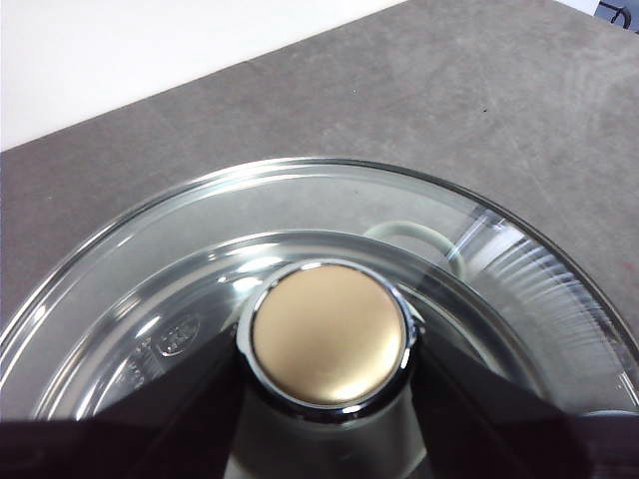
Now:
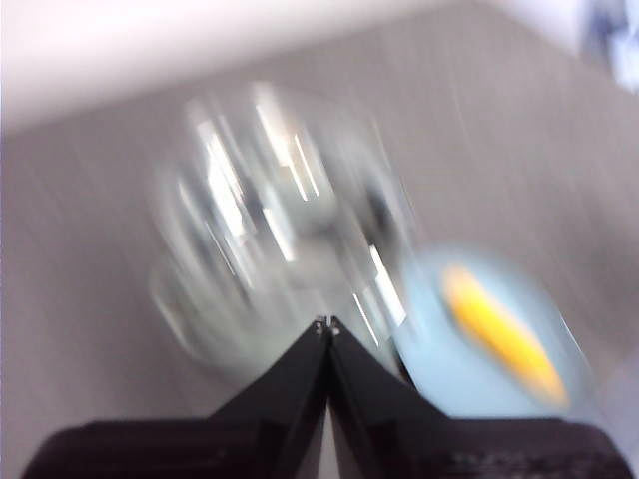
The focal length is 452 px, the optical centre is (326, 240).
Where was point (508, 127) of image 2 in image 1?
[583, 145]
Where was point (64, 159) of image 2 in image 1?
out of view
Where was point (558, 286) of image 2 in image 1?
out of view
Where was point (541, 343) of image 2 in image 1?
out of view
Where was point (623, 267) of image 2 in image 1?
out of view
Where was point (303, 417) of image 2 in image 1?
on the gripper
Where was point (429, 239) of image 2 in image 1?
hidden
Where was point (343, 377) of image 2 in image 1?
on the gripper
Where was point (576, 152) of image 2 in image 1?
out of view
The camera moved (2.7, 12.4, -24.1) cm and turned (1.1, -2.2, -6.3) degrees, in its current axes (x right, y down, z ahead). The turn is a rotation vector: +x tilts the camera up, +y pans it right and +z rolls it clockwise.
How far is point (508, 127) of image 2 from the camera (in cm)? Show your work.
Match in image 1: (583, 145)
Lens distortion: small
Without the rotation = (583, 145) rotated by (-1.1, 2.2, 6.3) degrees = (614, 182)
Parallax in x = 614 - 508 = 106 px
Pixels from centre = 614 - 326 = 288 px
Depth = (focal length * move right - pixels from centre * move ahead) / parallax = (452 * 2.7 - 288 * (-24.1)) / 106 = (1220.4 - (-6940.8)) / 106 = 8161.2 / 106 = 77.0 cm
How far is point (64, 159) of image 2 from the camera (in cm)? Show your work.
Match in image 1: out of view, so can't triangulate
Estimated depth ≈ 66.4 cm
